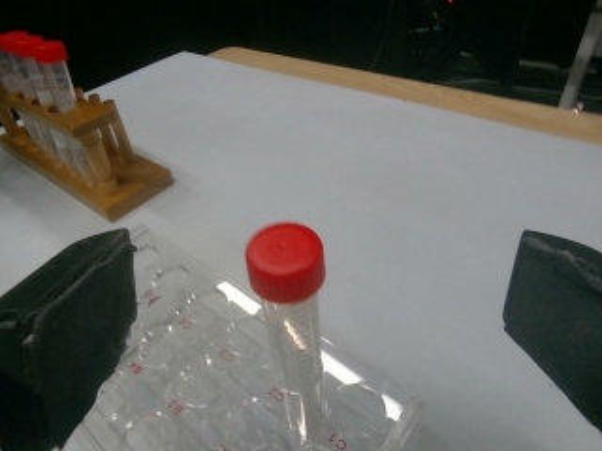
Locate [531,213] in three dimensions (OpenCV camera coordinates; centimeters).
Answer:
(16.3, -0.9, 29.8)

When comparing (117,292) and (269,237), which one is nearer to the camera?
(117,292)

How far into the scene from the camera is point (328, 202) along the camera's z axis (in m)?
0.326

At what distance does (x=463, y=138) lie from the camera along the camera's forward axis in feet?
1.254

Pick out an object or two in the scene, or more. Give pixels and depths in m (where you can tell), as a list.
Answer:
- single red-capped tube [294, 318]: 0.112 m
- clear plastic well plate [190, 374]

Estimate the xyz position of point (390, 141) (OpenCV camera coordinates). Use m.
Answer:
(0.083, -0.078, 0.388)

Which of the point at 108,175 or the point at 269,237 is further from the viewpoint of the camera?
the point at 108,175

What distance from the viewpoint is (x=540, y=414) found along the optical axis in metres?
0.194

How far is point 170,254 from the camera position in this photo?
0.635 feet

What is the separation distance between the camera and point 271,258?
105 millimetres

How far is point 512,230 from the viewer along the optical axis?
11.28 inches

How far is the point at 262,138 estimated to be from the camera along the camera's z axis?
41.3cm

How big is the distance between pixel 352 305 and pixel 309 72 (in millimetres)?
435

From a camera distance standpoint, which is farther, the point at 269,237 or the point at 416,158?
the point at 416,158

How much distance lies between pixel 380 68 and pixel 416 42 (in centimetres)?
22.8

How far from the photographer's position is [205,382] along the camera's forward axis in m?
0.144

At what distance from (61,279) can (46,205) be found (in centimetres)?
34.5

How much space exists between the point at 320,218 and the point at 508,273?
13.0 cm
